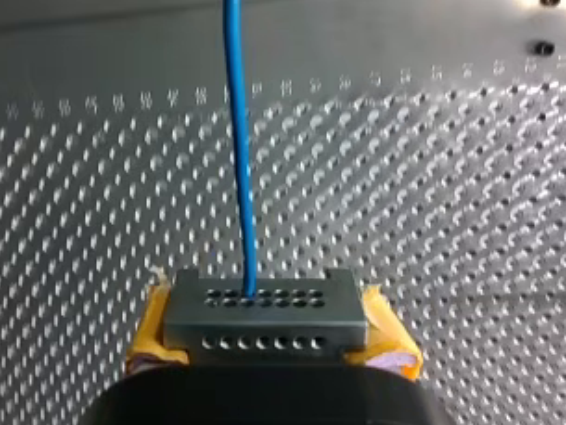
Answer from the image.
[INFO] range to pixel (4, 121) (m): 0.403
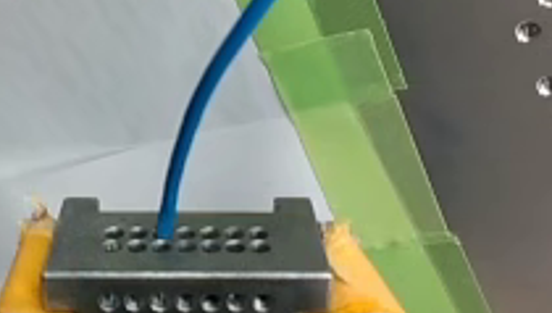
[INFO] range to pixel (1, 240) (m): 0.420
